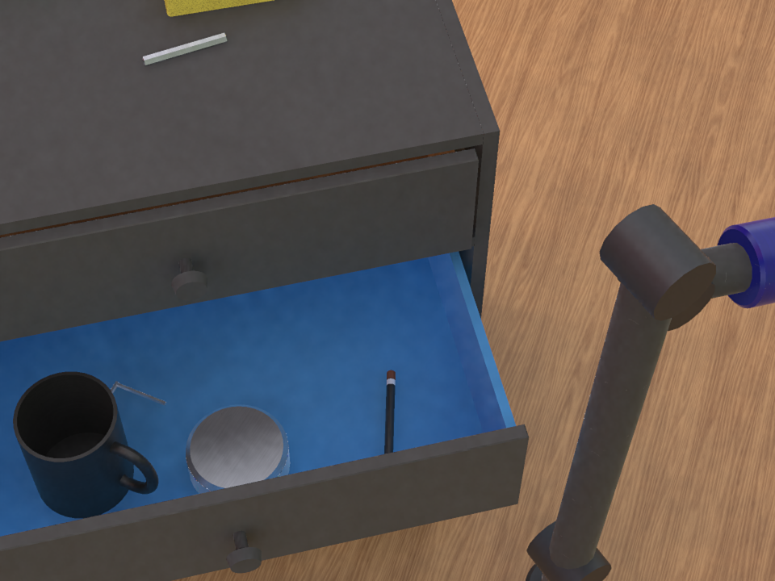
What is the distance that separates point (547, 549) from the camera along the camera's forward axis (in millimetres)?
1444

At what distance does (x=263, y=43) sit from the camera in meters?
1.224

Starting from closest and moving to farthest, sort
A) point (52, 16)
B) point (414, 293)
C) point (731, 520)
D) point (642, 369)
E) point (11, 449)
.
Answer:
1. point (642, 369)
2. point (52, 16)
3. point (11, 449)
4. point (414, 293)
5. point (731, 520)

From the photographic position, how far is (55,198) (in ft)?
3.731

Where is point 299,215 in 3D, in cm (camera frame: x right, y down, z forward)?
(-6.7, -5.7, 118.2)

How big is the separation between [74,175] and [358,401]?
0.338 m

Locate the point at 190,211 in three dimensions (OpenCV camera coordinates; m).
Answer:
(-0.146, -0.059, 1.150)

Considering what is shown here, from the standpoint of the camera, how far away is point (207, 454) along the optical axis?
1277mm

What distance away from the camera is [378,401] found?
1.346m

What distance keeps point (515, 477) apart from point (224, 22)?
0.432 m

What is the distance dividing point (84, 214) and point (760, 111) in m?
1.033

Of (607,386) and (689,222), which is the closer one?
(607,386)

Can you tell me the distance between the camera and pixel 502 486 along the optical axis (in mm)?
1259

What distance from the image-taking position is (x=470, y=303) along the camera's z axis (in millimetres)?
1292

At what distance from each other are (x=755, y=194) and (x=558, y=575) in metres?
0.610

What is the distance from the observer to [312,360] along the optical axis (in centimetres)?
136.9

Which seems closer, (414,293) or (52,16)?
(52,16)

